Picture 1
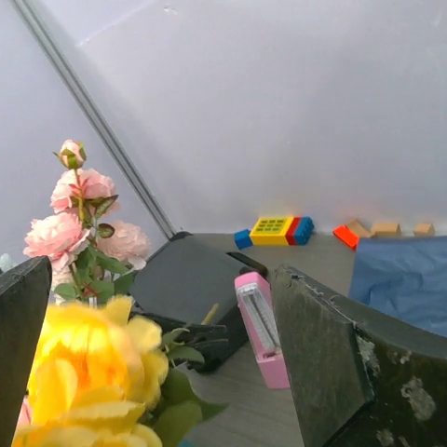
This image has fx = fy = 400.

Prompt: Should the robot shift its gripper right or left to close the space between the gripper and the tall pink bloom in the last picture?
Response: left

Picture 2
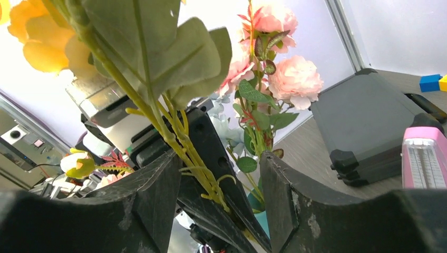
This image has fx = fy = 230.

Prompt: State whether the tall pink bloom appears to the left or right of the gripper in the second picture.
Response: right

